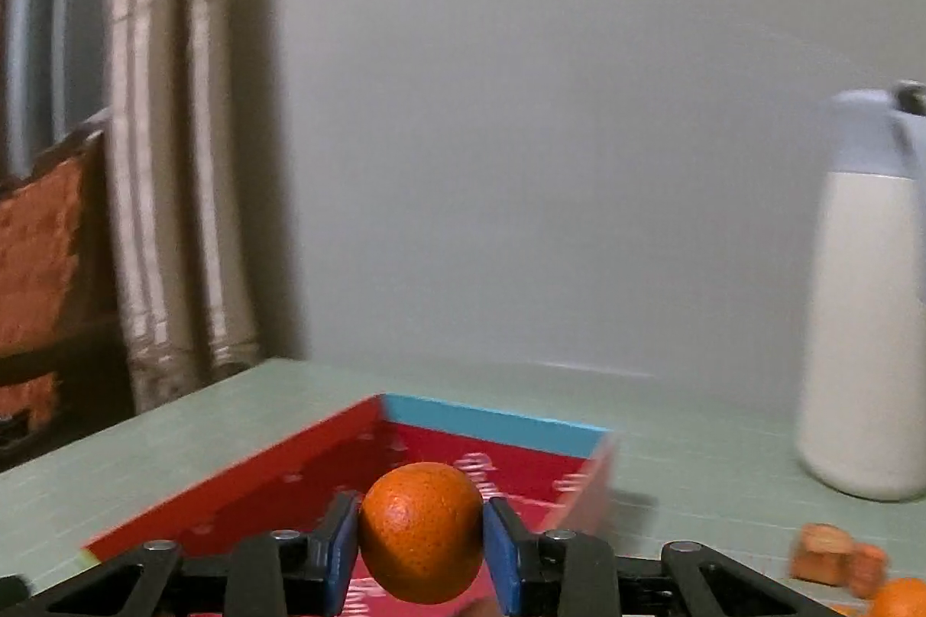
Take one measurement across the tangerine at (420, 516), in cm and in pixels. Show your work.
Real size ≈ 3.4 cm
Endpoints: (420, 462), (420, 602)
Size in the image = 602 − 462 = 140 px
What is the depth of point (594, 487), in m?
0.280
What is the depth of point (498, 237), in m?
0.567
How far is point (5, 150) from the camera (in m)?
1.464
